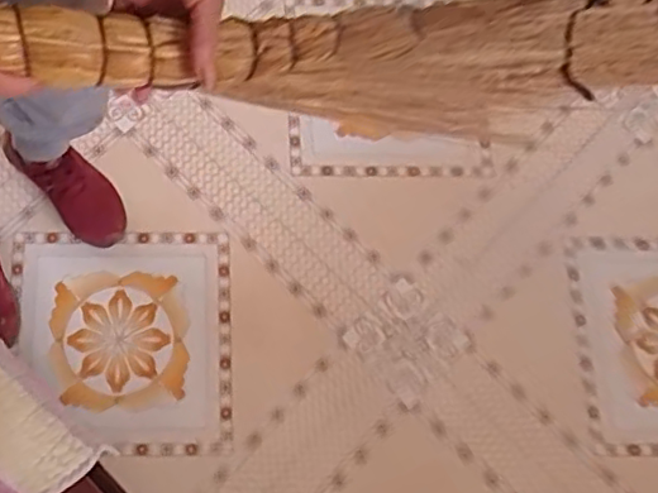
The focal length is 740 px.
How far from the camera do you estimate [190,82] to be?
0.49 metres

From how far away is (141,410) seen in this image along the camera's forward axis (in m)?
0.99

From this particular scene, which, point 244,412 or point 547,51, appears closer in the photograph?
point 547,51

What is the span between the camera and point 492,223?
1.19 meters

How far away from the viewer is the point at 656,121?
1.27 meters

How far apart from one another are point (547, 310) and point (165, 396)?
1.892 feet

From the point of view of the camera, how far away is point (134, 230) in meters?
1.05

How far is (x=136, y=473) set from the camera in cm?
97.6

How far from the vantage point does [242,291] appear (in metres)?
1.07

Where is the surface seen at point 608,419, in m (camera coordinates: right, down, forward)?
(0.385, 0.245, 1.147)

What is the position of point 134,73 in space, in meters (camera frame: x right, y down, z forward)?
(-0.129, -0.114, 0.472)

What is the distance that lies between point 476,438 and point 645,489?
240 mm

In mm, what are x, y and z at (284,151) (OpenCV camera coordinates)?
(-74, -147, 1136)

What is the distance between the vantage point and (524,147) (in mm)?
1231

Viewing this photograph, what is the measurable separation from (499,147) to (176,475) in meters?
0.69

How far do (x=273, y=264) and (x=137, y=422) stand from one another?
0.988 feet

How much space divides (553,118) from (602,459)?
0.52 m

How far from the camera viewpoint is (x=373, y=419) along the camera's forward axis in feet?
3.52

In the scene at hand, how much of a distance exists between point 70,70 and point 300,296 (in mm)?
683
